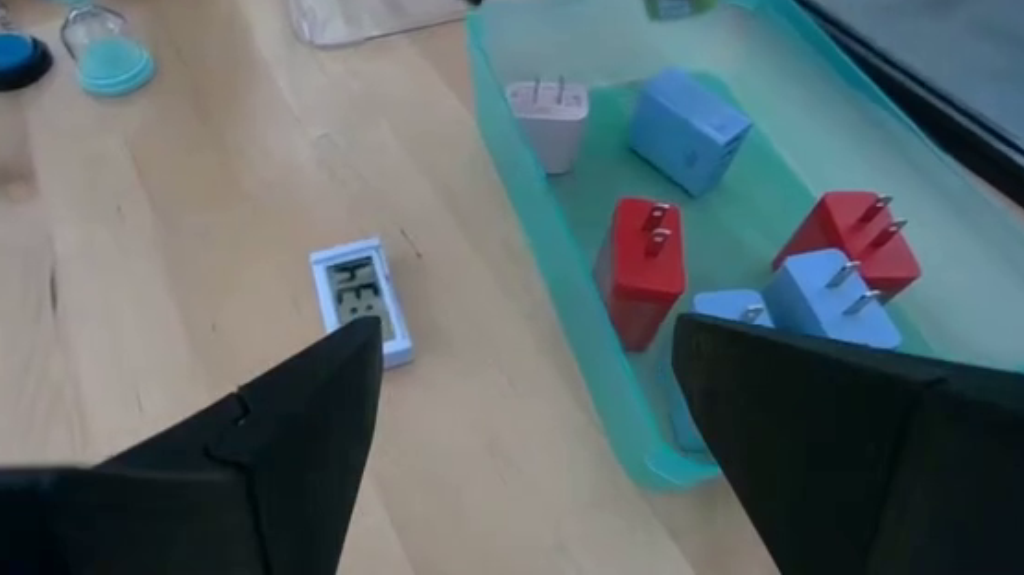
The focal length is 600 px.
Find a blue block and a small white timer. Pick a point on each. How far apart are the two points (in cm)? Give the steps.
Blue block: at (689, 129), depth: about 30.9 cm
Small white timer: at (353, 277), depth: about 28.5 cm
Difference in the image plane: about 18.4 cm
Depth difference = 30.9 - 28.5 = 2.4 cm
Distance = sqrt(difference in the image plane^2 + depth difference^2) = sqrt(18.4^2 + 2.4^2) = 18.6 cm
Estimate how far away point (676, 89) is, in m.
0.318
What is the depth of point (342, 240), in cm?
31.3
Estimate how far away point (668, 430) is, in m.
0.261
